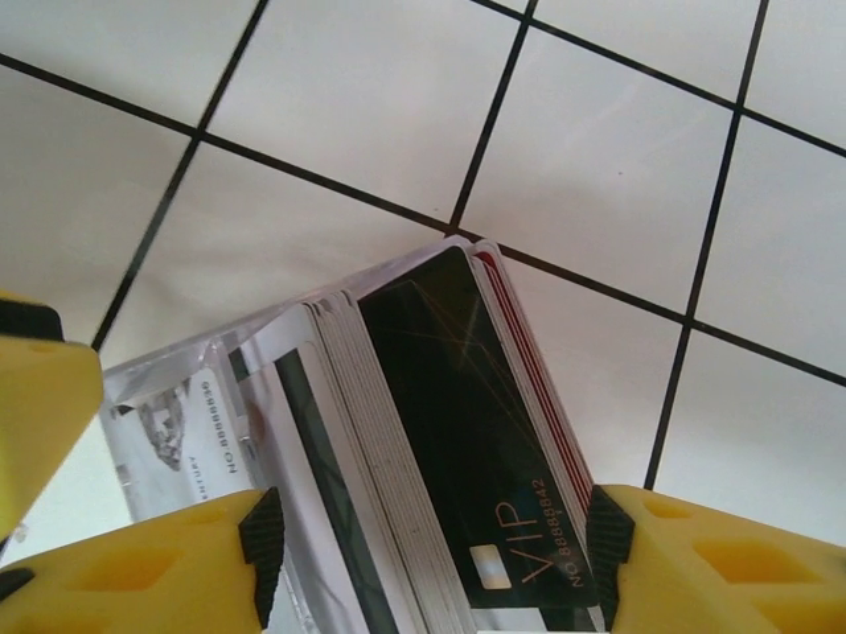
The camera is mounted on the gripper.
**Estimate how much forward motion is left before the fingertips come level with the thin credit card at (500,509). I need it in mm.**
17 mm

**Is the thin credit card at (500,509) to the gripper's left or to its right?
[A] left
[B] right**
B

